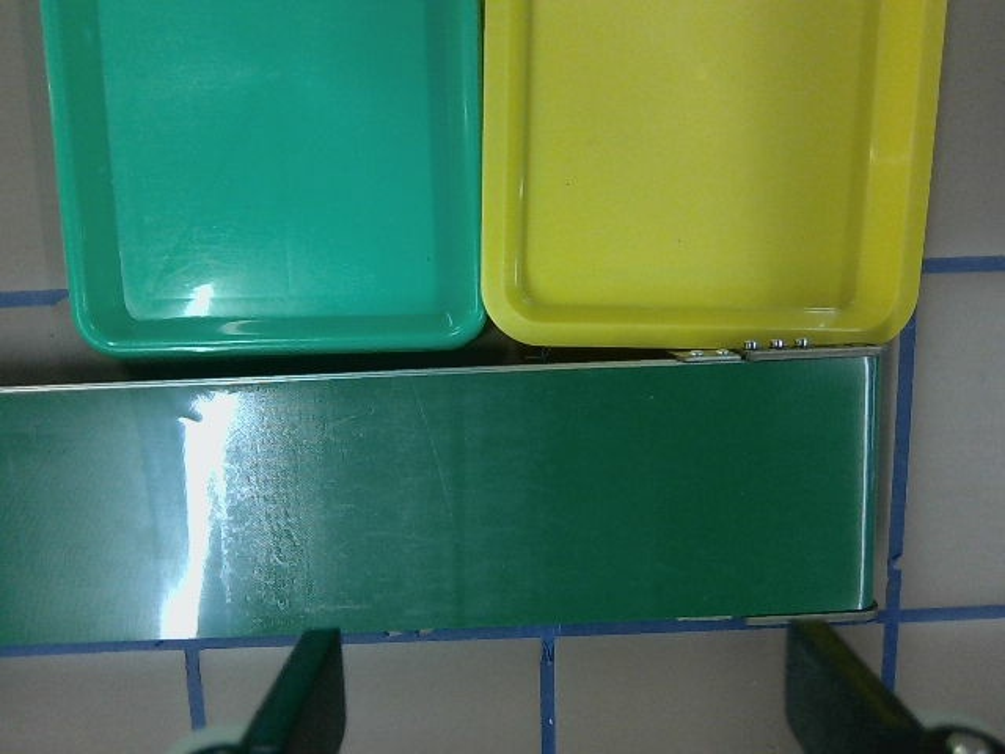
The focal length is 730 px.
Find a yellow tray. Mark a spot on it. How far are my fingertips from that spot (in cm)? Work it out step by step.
Where the fingertips would meet: pixel (559, 640), depth ~ 16.0 cm
Yellow tray: pixel (707, 165), depth ~ 45.4 cm
Forward = object depth - fingertip depth = 45.4 - 16.0 = 29.4 cm
Right of the fingertips ~ 11.3 cm
Down from the fingertips ~ -18.9 cm
Straight-line distance = sqrt(forward**2 + right**2 + down**2) = sqrt(29.4**2 + 11.3**2 + (-18.9)**2) = 36.7 cm
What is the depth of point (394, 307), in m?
0.464
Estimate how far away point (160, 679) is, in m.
0.502
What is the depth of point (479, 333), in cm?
46.7
